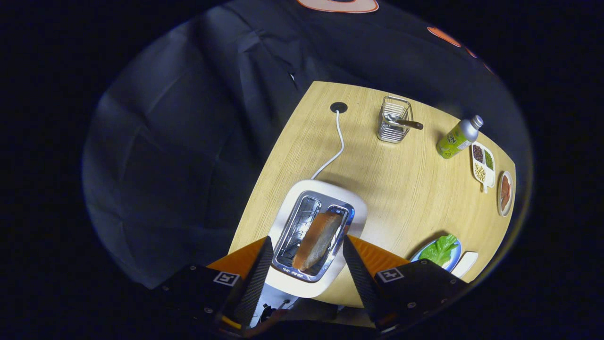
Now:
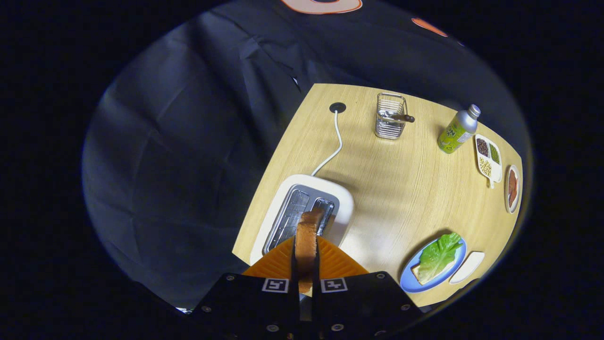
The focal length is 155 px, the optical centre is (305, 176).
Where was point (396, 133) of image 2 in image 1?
[398, 137]
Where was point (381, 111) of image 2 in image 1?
[384, 114]
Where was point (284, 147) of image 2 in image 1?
[282, 146]
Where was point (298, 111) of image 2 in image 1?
[297, 109]
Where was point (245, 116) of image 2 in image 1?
[238, 112]
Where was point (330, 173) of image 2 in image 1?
[332, 175]
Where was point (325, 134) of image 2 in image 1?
[326, 135]
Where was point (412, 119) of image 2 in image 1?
[421, 126]
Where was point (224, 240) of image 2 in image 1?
[218, 243]
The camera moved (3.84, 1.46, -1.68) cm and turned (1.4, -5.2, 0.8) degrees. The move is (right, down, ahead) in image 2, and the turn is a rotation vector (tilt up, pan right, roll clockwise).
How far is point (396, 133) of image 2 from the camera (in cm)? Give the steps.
Same point in image 1: (398, 137)
Lens distortion: too large to triangulate
Depth ≈ 33.8 cm
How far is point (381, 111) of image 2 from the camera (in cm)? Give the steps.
Same point in image 1: (384, 114)
Lens distortion: too large to triangulate
Depth ≈ 37.6 cm
